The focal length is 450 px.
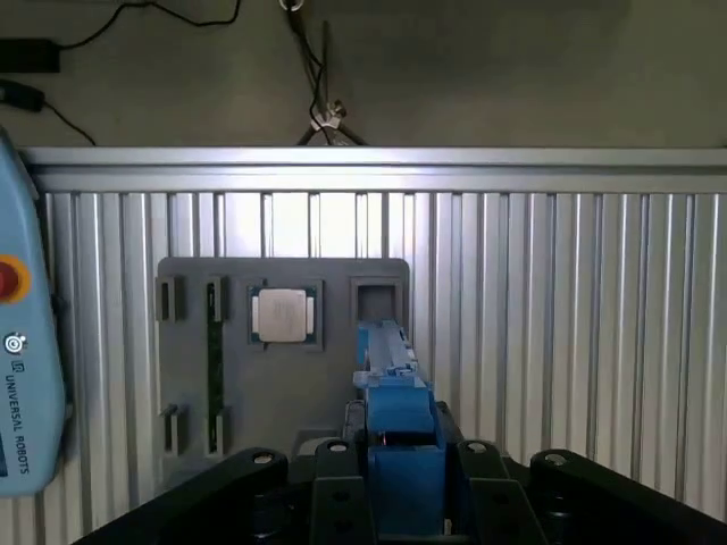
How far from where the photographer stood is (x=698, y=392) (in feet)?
1.255

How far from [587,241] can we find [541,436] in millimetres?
172

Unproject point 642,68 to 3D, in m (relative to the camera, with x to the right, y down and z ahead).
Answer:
(0.748, -0.560, 1.182)

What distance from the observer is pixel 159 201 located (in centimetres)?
36.7

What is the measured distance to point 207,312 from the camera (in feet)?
1.122

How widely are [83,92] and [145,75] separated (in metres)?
0.172

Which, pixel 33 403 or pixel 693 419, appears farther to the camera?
pixel 693 419

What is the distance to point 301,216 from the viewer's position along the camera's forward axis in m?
0.371

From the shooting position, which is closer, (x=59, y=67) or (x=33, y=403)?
(x=33, y=403)

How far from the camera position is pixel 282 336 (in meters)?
0.356

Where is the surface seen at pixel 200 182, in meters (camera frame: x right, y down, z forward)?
(-0.134, -0.079, 0.368)

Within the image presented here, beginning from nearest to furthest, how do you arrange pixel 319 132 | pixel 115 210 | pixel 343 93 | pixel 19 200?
1. pixel 19 200
2. pixel 115 210
3. pixel 319 132
4. pixel 343 93

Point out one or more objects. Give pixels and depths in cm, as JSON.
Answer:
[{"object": "ribbed table", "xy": [341, 170], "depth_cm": 37.1}]

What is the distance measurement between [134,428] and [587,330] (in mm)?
394

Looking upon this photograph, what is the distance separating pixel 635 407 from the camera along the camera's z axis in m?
0.386

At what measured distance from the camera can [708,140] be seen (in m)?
1.189

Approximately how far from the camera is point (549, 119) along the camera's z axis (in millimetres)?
1177

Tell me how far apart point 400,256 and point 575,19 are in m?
1.172
